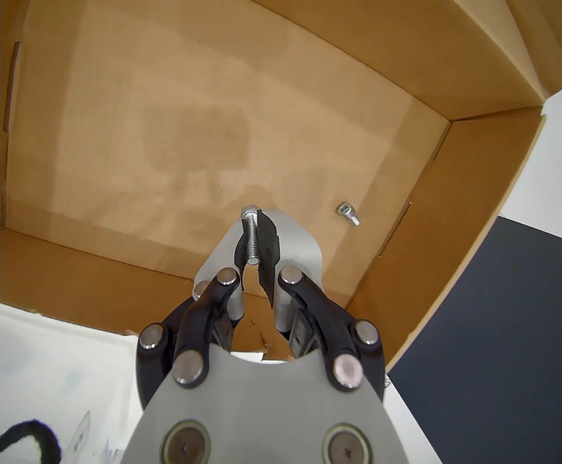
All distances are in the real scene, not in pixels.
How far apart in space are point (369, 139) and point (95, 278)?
0.730ft

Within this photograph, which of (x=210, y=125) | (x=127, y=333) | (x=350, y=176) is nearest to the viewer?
(x=127, y=333)

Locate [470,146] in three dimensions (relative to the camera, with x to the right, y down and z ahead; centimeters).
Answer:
(14.7, -5.8, 14.0)

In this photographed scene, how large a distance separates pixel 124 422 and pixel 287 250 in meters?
0.33

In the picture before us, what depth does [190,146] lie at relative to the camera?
14.5 centimetres

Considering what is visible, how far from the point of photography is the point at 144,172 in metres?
0.15

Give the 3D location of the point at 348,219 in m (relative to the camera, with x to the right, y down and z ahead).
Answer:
(0.065, -0.006, 0.172)

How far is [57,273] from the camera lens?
134mm

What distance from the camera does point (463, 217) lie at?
134 millimetres

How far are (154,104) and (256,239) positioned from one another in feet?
0.36

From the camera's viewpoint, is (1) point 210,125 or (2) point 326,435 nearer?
(2) point 326,435

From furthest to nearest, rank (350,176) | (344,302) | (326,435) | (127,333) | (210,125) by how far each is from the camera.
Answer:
(344,302) → (350,176) → (210,125) → (127,333) → (326,435)

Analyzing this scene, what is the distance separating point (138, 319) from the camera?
12.7 cm

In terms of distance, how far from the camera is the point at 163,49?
0.407ft

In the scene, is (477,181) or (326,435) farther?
(477,181)

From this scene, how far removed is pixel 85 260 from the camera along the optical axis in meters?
0.15

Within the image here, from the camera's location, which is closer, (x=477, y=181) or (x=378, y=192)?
(x=477, y=181)

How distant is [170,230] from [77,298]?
0.07 m

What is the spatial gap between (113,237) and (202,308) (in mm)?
129

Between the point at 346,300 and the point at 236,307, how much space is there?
0.508 feet

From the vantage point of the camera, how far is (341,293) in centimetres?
20.5

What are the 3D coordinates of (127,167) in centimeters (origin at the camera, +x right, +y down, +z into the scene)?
(-9.9, -4.1, 14.5)

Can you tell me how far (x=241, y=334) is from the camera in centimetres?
14.6
